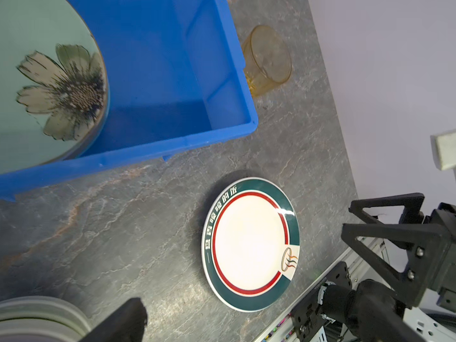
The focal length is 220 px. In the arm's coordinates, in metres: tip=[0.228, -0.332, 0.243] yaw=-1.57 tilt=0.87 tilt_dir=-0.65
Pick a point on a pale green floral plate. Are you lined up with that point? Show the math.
Pale green floral plate: pixel (3, 86)
Spot straight below the gripper: (139, 260)
Gap right in the image ≈ -0.136 m
Gap up in the image ≈ 0.158 m
Image right, in the arm's axes = (cos(yaw), sin(yaw)) = (cos(-1.57), sin(-1.57)) = (0.001, -1.000)
Image up, in the arm's axes = (-sin(yaw), cos(yaw)) = (1.000, 0.001)
Move = gap right * image right + gap up * image up = -0.136 * (0.001, -1.000) + 0.158 * (1.000, 0.001) = (0.158, 0.136) m
Target = tip + move = (0.228, -0.332) + (0.158, 0.136) = (0.386, -0.196) m
Length of the move = sqrt(0.158^2 + 0.136^2) = 0.208 m
Lined up (within 0.02 m)? 0.208 >= 0.02, so no
